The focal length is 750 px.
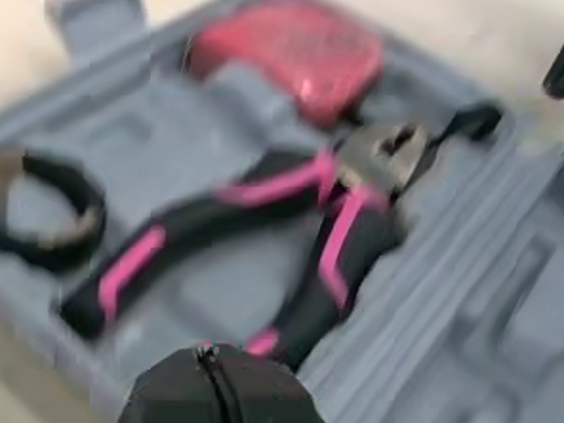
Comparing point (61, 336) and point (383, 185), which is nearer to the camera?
point (61, 336)

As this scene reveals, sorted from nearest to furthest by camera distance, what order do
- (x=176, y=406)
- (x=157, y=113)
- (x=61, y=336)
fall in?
1. (x=176, y=406)
2. (x=61, y=336)
3. (x=157, y=113)

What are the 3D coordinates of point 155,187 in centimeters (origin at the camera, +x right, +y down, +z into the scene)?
(-3.5, -0.7, 20.7)

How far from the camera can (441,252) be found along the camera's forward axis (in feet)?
0.726

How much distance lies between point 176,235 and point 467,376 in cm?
8.1

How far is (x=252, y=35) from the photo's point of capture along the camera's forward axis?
266mm

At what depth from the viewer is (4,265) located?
171 millimetres

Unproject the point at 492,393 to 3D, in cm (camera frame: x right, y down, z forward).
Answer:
(5.2, 4.6, 19.3)

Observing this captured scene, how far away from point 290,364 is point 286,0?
0.155 meters

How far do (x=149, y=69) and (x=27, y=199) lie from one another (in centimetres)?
6.9

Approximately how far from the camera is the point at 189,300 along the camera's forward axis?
0.592 feet

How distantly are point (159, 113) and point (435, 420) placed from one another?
0.391ft

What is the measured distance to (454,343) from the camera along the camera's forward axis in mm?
199

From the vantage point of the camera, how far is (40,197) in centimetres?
19.1

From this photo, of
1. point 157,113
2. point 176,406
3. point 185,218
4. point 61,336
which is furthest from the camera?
point 157,113

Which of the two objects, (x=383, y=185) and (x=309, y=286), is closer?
(x=309, y=286)

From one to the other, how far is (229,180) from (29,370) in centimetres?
8.2

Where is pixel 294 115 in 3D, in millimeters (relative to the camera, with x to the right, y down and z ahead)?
(3, -30, 250)

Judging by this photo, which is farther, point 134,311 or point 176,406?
point 134,311

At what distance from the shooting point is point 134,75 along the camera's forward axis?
0.766 ft

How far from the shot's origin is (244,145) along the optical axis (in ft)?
0.755

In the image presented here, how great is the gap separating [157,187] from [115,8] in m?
0.081

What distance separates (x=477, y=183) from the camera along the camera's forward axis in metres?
0.253
